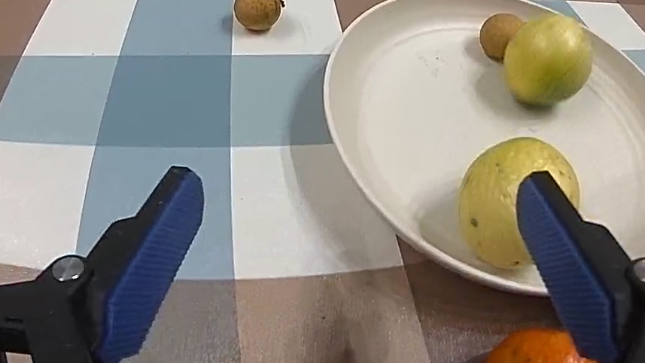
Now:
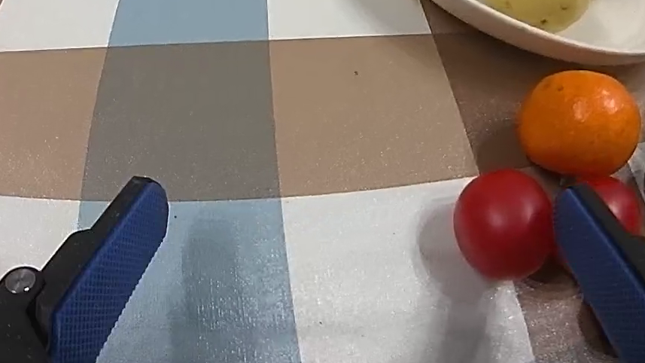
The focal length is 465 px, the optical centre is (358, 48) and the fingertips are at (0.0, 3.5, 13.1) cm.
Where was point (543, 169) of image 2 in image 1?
out of view
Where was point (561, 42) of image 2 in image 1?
[534, 294]
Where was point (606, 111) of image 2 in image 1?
out of view
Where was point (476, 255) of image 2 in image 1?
out of view
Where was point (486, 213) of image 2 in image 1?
out of view
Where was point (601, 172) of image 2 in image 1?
out of view
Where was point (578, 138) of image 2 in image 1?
out of view
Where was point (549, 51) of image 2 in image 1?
[522, 294]
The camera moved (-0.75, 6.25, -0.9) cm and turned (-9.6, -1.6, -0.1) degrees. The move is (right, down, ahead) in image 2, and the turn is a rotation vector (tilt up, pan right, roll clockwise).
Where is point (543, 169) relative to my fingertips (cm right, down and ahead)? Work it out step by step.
Same point in image 1: out of view, so can't triangulate
Depth by eye ~ 15.0 cm
Right of the camera ~ 6.5 cm
Down from the camera ~ 4.3 cm
Offset = (right, down, depth) - fingertips = (6.5, 4.3, 15.0) - (0.0, 3.5, 13.1) = (6.5, 0.8, 1.9) cm
Would closing now pinch that exact spot? no
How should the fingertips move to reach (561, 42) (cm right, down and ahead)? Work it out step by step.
Same point in image 1: (534, 294)
Lens distortion: too large to triangulate
Depth by eye ~ 15.5 cm
Right of the camera ~ 7.2 cm
Down from the camera ~ -0.2 cm
Offset = (right, down, depth) - fingertips = (7.2, -0.2, 15.5) - (0.0, 3.5, 13.1) = (7.2, -3.7, 2.4) cm
Would closing now pinch that exact spot? no
